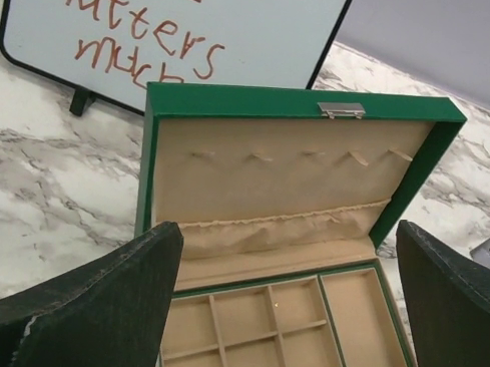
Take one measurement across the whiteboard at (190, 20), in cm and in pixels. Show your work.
True size ~ 32.6 cm
Edges: (1, 20), (341, 20)
Size in the image = 341 - 1 = 340 px
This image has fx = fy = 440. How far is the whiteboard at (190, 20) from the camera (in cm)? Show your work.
Depth = focal length * true size / size in the image = 440 * 32.6 / 340 = 42.2 cm
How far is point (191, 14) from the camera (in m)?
0.416
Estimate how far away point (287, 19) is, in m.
0.420
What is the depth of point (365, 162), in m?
0.348
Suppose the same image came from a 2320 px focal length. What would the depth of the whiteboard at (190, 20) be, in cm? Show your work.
Depth = focal length * true size / size in the image = 2320 * 32.6 / 340 = 222.4 cm
